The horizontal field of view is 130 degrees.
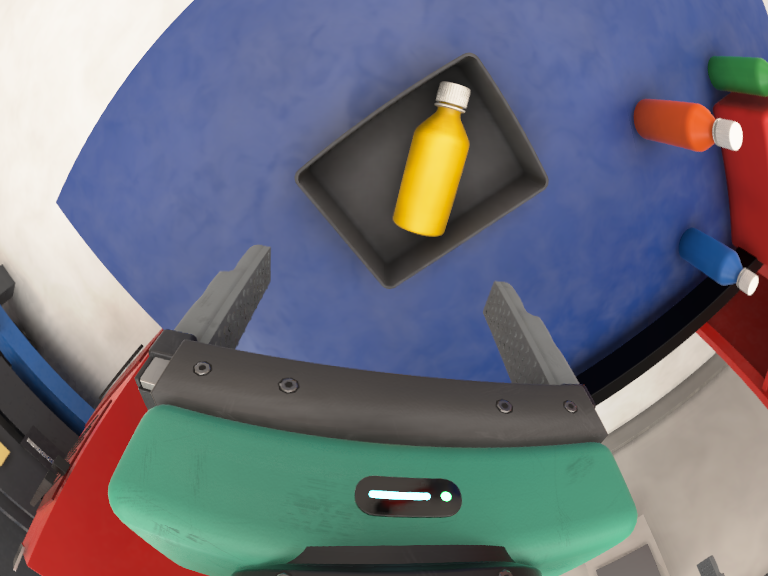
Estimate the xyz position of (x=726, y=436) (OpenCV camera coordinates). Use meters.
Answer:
(2.369, 1.027, 1.295)

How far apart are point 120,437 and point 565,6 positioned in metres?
1.169

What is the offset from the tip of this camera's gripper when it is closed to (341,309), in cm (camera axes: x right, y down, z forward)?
(-4.3, 2.5, 17.6)

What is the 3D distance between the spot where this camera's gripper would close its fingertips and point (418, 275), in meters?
0.164

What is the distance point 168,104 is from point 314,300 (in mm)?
244

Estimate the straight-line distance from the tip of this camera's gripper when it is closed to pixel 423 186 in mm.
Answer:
107

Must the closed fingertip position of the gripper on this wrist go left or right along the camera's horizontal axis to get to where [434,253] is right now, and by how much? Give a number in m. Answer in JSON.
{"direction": "right", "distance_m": 0.041}

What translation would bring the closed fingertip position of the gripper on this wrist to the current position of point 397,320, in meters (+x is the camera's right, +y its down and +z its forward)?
(0.015, 0.037, 0.184)

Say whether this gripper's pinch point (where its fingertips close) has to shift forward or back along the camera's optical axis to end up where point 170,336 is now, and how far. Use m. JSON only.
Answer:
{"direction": "back", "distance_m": 0.080}

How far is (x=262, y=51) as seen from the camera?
22.1cm

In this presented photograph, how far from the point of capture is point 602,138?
0.258 metres

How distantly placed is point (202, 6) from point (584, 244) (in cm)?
43.9

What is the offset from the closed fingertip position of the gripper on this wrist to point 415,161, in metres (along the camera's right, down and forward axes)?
(0.024, -0.090, 0.072)

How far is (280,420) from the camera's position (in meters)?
0.061

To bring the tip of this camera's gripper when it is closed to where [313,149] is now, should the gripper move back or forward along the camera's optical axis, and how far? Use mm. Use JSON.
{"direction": "forward", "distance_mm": 101}

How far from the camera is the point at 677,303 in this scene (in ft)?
1.076

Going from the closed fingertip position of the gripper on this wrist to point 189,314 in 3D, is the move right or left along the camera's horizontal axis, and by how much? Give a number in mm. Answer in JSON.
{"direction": "left", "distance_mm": 65}

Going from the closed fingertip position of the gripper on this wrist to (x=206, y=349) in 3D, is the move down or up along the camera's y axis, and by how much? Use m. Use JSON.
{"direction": "down", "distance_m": 0.018}

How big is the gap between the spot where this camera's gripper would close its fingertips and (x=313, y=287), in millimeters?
177

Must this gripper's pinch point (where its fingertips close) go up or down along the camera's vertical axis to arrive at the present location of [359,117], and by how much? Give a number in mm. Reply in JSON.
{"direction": "up", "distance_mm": 137}
